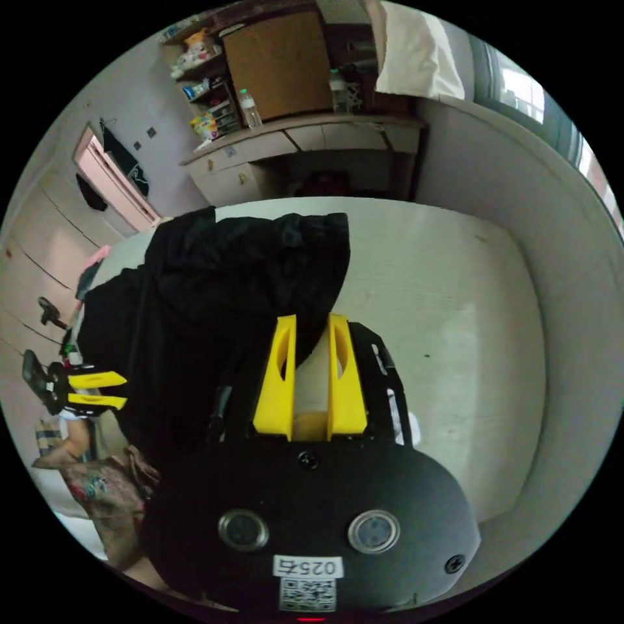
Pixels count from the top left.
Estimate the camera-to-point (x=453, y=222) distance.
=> I'd say 23.2 cm.
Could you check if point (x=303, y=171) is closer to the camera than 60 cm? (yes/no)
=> No.
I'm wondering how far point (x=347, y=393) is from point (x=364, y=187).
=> It comes to 183.2 cm.
